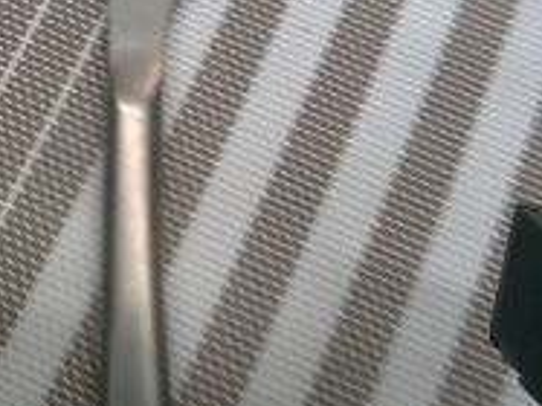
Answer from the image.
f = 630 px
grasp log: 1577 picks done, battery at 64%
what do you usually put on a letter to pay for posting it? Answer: a postage stamp
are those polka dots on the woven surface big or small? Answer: no polka dots, it's striped
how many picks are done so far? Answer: 1577 picks have been done so far.
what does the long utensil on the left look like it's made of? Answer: It looks like it's made of metal, probably stainless steel.
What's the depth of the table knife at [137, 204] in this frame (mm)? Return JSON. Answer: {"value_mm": 122}
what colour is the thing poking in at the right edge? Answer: black
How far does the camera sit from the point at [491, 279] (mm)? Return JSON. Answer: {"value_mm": 136}
